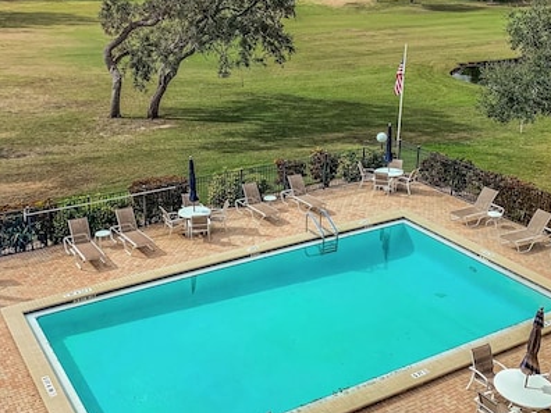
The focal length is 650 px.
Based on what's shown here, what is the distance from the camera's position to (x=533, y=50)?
70.5 feet

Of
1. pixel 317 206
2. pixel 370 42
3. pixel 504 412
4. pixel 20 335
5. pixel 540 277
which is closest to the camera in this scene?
pixel 504 412

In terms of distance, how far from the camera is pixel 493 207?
64.2ft

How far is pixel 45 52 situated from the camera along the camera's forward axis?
1948 inches

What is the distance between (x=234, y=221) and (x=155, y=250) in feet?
9.63

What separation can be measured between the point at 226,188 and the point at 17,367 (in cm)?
906

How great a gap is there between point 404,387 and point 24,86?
3290cm

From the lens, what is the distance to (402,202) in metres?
20.6

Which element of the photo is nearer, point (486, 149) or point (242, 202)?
point (242, 202)

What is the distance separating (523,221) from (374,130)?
40.2 feet

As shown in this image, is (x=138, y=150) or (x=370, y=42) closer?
(x=138, y=150)

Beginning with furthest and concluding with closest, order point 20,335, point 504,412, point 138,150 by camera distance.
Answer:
point 138,150, point 20,335, point 504,412

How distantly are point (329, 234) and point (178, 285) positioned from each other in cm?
475

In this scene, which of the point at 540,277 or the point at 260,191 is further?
the point at 260,191

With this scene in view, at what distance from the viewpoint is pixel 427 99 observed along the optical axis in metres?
37.1

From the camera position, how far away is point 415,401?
11741 mm

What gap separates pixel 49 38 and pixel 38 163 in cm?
3603

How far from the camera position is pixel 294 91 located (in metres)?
39.1

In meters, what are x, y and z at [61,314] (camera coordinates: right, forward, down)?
(-4.74, 14.27, 2.40)

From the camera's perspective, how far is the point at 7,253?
16.7 meters

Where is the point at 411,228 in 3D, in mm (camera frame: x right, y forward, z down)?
(3916, 19009, 628)

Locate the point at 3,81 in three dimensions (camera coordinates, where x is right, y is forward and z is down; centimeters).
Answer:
(-1692, 3914, -779)

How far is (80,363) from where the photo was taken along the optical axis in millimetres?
13100
